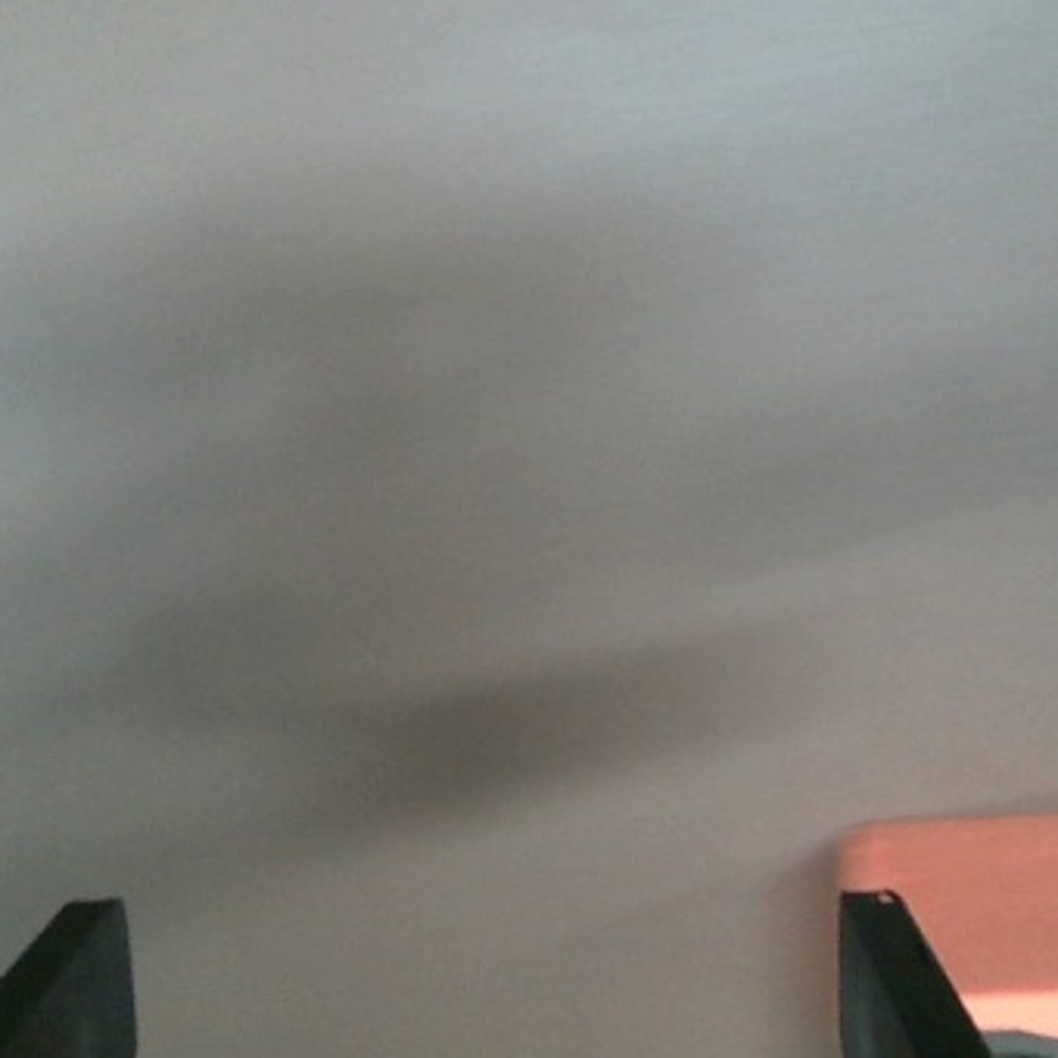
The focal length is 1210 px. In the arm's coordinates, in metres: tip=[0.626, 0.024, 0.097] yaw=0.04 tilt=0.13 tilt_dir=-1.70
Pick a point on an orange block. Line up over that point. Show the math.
Orange block: pixel (1053, 950)
Spot straight below the gripper: (523, 628)
Error right in the picture ≈ 0.104 m
Error up in the picture ≈ -0.051 m
Picture right, in the arm's axes = (cos(yaw), sin(yaw)) = (cos(0.04), sin(0.04)) = (0.999, 0.040)
Picture up, in the arm's axes = (-sin(yaw), cos(yaw)) = (-0.040, 0.999)
Move = error right · picture right + error up · picture up = 0.104 · (0.999, 0.040) + (-0.051) · (-0.040, 0.999) = (0.106, -0.047) m
New position = tip + move = (0.626, 0.024) + (0.106, -0.047) = (0.732, -0.023) m
Distance to move = √(0.106² + (-0.047)²) = 0.116 m
Lined up before moving (within 0.02 m)? 0.116 ≥ 0.02, so no
